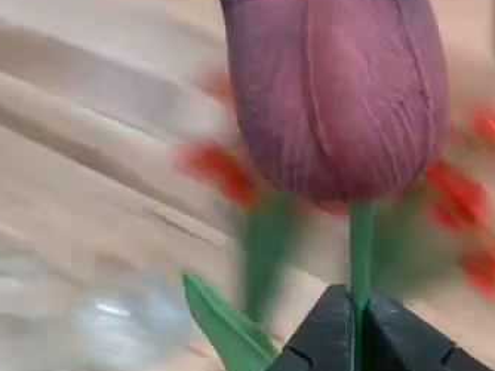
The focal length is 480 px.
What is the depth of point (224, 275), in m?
0.349
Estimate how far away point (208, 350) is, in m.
0.355
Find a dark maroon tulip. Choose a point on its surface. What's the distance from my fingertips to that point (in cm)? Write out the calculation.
Where the fingertips would meet: pixel (364, 304), depth ≈ 10.9 cm
Dark maroon tulip: pixel (335, 74), depth ≈ 8.1 cm
Forward = object depth - fingertip depth = 8.1 - 10.9 = -2.8 cm
Right of the fingertips ≈ -0.7 cm
Down from the fingertips ≈ -4.3 cm
Total distance = sqrt(forward^2 + right^2 + down^2) = sqrt((-2.8)^2 + (-0.7)^2 + (-4.3)^2) = 5.2 cm
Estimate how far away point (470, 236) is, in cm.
28.7
